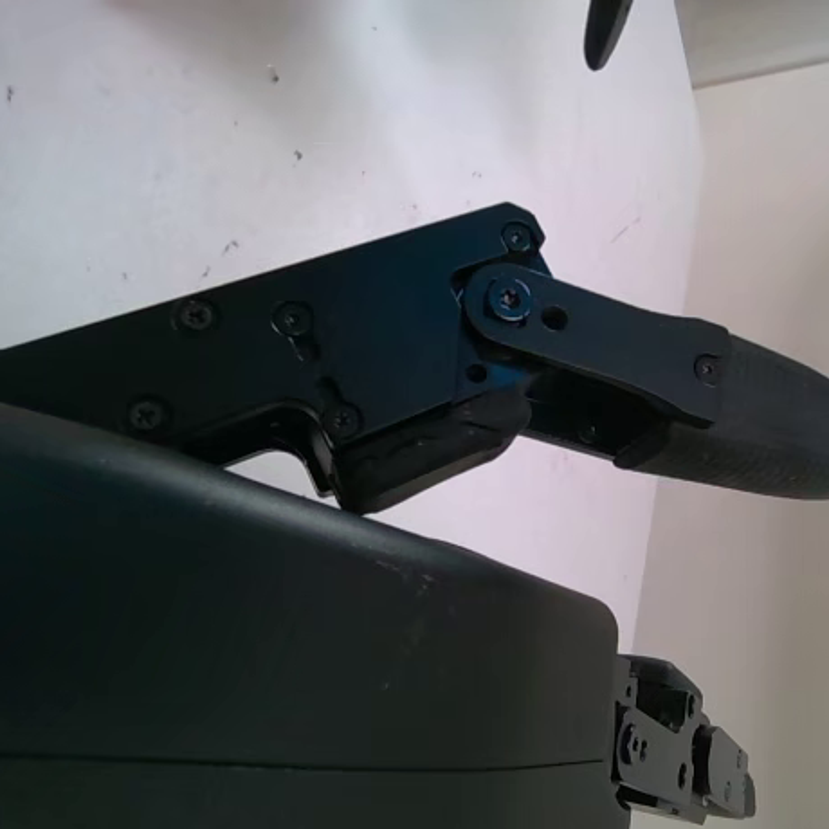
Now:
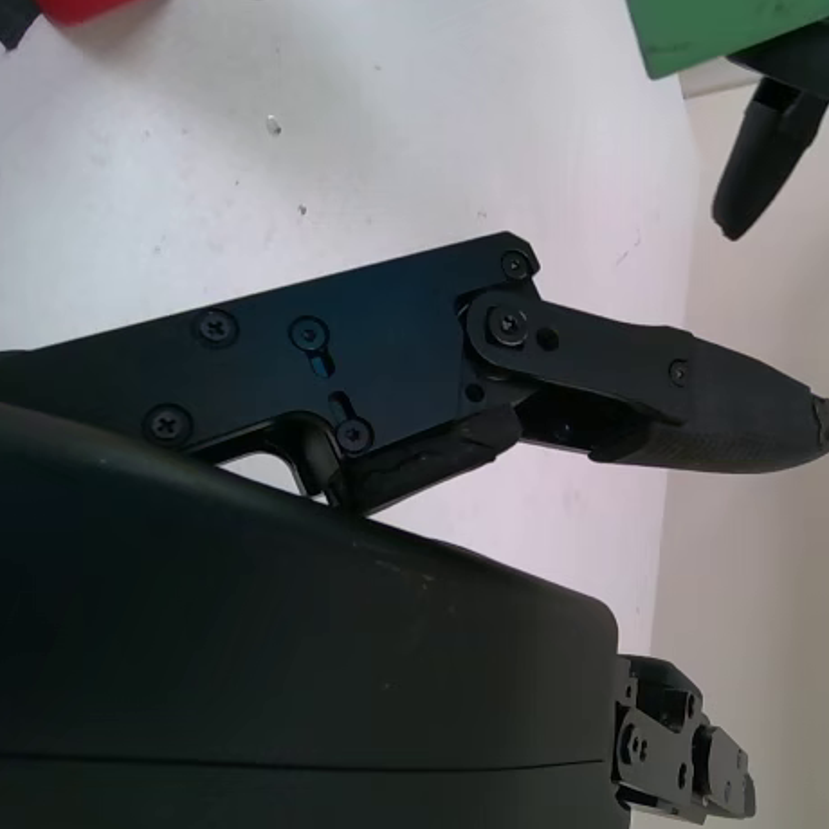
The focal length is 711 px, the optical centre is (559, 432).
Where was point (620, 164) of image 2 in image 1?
[623, 143]
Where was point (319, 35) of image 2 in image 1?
out of view
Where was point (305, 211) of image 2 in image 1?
[301, 157]
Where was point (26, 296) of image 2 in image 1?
[27, 210]
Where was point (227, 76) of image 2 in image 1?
[228, 20]
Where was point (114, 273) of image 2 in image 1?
[113, 197]
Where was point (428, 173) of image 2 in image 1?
[424, 133]
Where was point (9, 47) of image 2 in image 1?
out of view
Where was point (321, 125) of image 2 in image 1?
[319, 76]
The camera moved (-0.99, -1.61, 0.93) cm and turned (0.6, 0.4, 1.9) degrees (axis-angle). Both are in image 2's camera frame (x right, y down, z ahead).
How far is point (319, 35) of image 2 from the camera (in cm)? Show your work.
Match in image 1: out of view, so can't triangulate
Estimated depth ≈ 24.7 cm
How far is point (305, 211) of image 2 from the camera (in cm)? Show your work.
Match in image 1: (301, 157)
Lens distortion: small
Without the rotation = (301, 157) rotated by (-0.6, -0.4, -1.9) degrees = (288, 174)
Shift in y = 174 - 211 = -37 px
Pixels from centre = 174 - 432 = -258 px
Depth = (focal length * move down - pixels from centre * move ahead) / shift = (711 * (-1.61) - (-258) * 0.93) / (-37) = (-1144.71 - (-239.94)) / (-37) = -904.77 / (-37) = 24.5 cm
